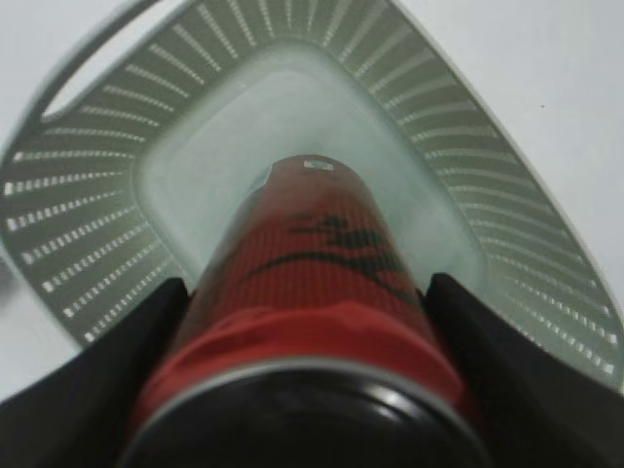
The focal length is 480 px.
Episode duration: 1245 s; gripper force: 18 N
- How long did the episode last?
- 1245 s
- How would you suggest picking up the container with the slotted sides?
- Hold it by its rim or handle and lift it gently, keeping it level.
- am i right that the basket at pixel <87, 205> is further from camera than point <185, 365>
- Yep.
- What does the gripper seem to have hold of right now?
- A shiny red cylindrical object
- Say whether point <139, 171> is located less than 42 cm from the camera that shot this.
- Yep.
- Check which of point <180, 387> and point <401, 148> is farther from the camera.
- Point <401, 148>.
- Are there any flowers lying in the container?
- No, there are none
